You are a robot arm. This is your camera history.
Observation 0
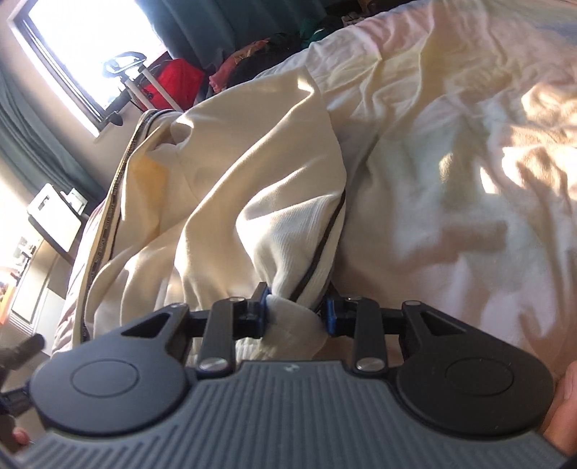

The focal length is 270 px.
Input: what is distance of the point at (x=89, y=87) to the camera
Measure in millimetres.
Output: 1319 millimetres
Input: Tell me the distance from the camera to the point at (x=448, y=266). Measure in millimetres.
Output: 153 millimetres
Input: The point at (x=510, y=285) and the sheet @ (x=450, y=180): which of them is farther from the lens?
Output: the sheet @ (x=450, y=180)
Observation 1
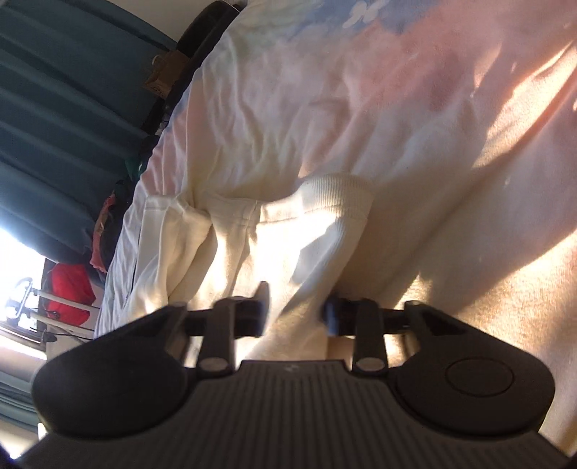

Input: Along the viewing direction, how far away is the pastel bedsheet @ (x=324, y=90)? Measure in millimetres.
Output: 237 millimetres
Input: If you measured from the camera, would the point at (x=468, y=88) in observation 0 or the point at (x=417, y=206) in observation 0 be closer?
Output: the point at (x=417, y=206) in observation 0
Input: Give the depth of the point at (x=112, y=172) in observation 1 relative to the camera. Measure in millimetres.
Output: 1329 millimetres
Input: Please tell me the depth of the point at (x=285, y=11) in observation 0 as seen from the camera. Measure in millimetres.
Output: 1265 millimetres
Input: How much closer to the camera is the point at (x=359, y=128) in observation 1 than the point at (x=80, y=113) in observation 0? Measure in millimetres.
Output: 1156 millimetres
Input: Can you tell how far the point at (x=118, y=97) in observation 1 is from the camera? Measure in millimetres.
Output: 1267 millimetres
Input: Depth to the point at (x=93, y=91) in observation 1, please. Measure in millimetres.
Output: 1147 millimetres
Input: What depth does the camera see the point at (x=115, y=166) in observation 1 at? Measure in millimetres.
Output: 1337 millimetres
